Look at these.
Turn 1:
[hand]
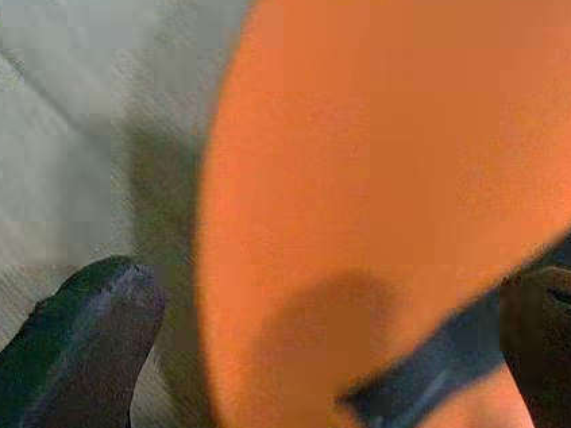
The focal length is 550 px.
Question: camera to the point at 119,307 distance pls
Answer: Roughly 8.3 cm.

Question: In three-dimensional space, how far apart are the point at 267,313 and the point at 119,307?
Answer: Roughly 3.8 cm.

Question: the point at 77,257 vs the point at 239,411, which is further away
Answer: The point at 77,257.

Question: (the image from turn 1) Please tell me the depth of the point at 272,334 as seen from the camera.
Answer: Roughly 11.2 cm.

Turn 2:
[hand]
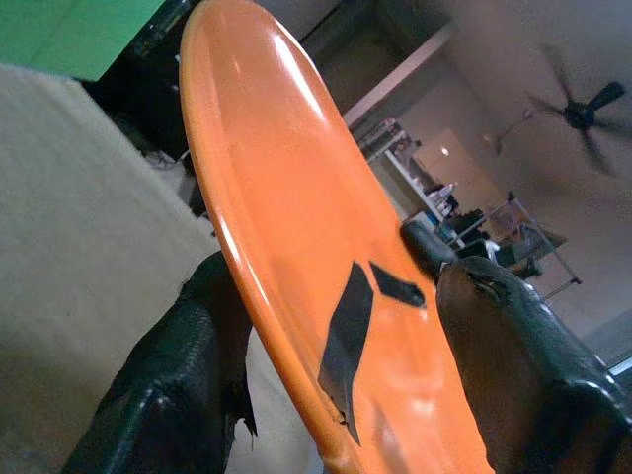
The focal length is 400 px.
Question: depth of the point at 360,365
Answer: Roughly 12.4 cm.

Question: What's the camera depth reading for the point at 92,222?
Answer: Roughly 25.1 cm.

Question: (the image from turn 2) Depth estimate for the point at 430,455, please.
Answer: Roughly 12.6 cm.

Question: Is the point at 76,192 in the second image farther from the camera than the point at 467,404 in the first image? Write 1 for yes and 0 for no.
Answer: 1

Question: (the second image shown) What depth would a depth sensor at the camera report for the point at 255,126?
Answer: Roughly 13.7 cm.

